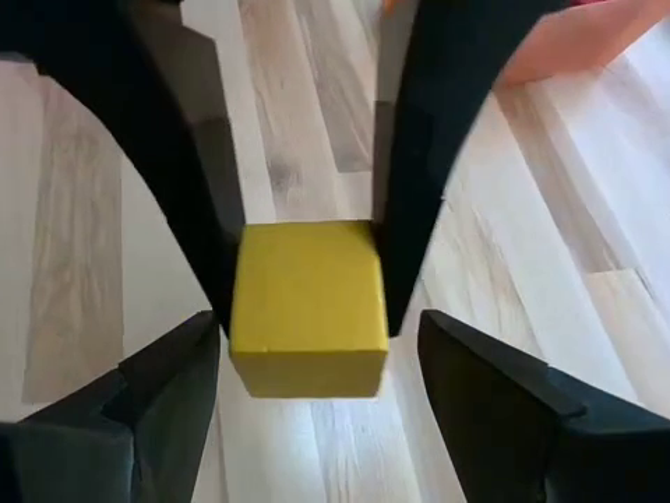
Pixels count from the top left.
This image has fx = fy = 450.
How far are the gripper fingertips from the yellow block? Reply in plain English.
The gap from the gripper tips to the yellow block is around 2.6 centimetres.
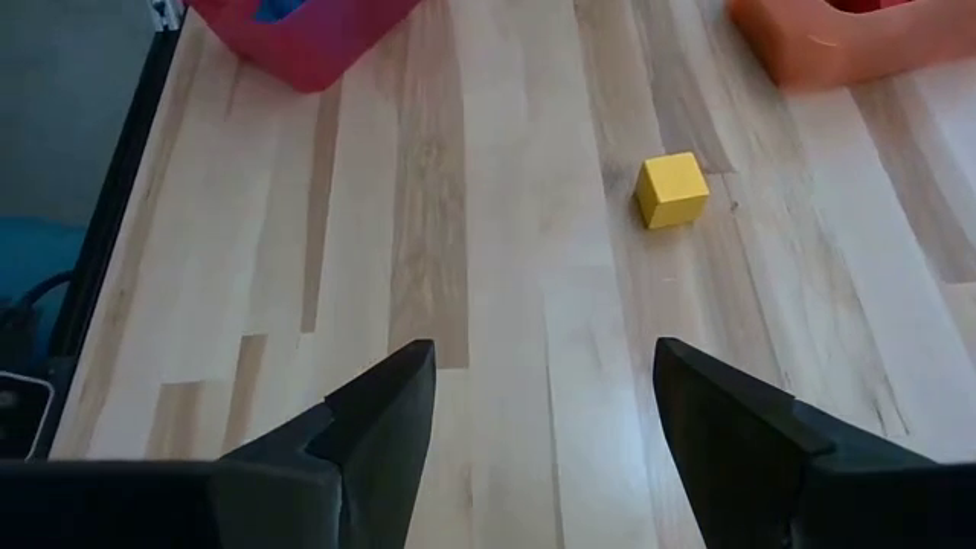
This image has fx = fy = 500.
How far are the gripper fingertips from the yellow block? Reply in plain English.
The gap from the gripper tips to the yellow block is around 20.0 centimetres.
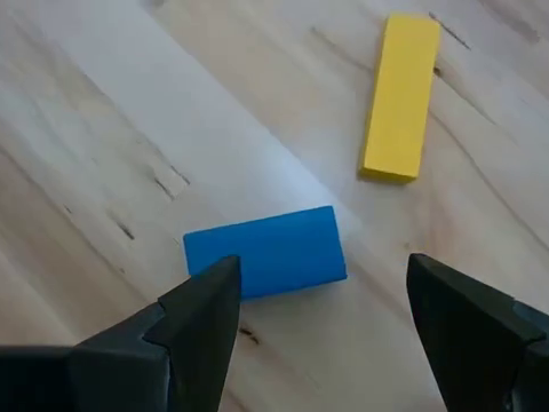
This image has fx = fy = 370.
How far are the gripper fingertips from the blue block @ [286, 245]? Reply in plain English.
The gap from the gripper tips to the blue block @ [286, 245] is around 3.8 centimetres.
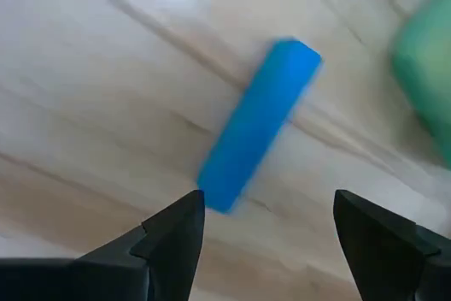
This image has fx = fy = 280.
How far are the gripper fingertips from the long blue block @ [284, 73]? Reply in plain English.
The gap from the gripper tips to the long blue block is around 5.7 centimetres.
